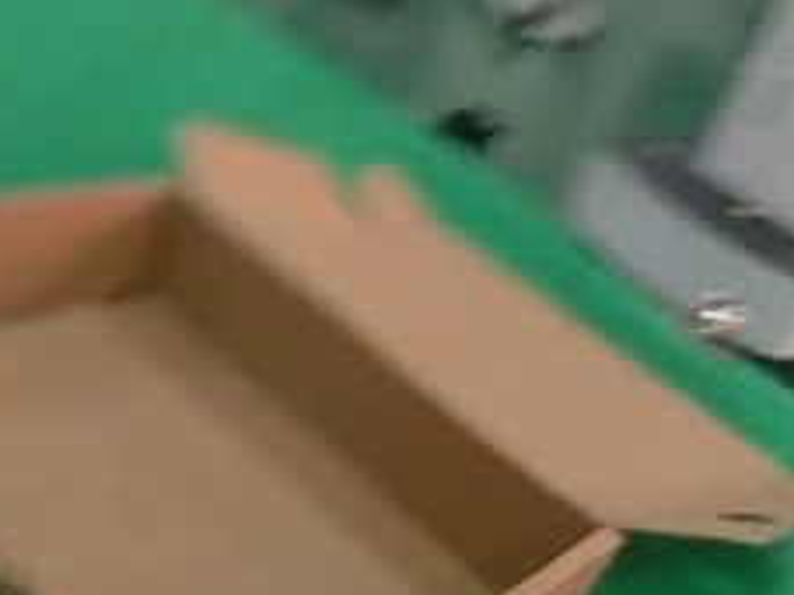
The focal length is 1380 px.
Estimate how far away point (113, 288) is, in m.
0.60
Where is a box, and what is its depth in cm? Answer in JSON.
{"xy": [285, 470], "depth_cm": 54.3}
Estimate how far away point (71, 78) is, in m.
0.79
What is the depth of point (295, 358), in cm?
57.0
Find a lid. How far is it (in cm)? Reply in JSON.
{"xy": [543, 386], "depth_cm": 61.8}
